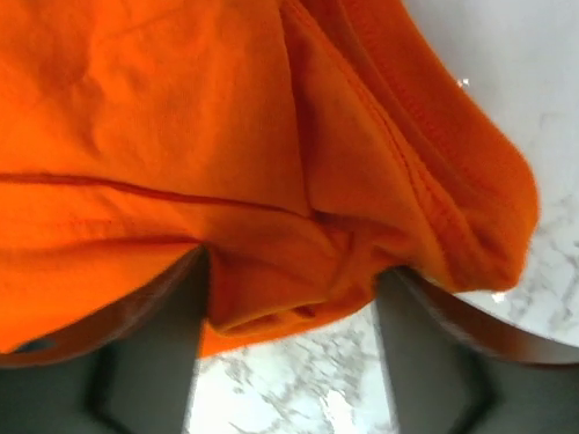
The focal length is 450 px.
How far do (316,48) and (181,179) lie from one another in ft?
0.189

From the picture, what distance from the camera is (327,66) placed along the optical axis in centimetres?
12.4

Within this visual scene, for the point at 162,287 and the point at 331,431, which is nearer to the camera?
the point at 162,287

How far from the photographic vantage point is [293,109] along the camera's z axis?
0.427 ft

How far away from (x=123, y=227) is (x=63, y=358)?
0.095m

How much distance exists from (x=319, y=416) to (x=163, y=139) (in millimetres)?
123

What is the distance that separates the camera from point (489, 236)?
127 millimetres

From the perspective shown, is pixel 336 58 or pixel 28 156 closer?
pixel 336 58

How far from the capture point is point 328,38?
126 mm

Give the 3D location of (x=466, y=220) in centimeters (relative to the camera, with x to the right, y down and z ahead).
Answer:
(4.9, 0.1, 12.6)

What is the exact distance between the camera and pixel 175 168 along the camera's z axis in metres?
0.141

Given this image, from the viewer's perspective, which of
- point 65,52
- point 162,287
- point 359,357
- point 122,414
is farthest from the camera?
point 359,357

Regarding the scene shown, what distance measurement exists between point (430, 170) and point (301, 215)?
4.0 cm

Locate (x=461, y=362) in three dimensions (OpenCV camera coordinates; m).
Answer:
(0.027, 0.023, 0.071)

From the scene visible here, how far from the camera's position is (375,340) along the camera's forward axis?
0.541ft

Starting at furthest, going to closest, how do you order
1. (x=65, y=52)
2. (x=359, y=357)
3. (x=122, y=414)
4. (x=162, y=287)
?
1. (x=359, y=357)
2. (x=65, y=52)
3. (x=162, y=287)
4. (x=122, y=414)

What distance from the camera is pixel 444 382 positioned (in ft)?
0.259

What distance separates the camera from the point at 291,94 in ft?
0.423

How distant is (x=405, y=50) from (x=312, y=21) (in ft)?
0.090

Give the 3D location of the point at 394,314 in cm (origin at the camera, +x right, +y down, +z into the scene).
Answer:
(2.7, 2.5, 11.7)

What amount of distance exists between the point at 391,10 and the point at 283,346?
123 millimetres

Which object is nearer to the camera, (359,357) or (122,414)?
(122,414)

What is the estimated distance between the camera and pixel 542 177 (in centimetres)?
13.2
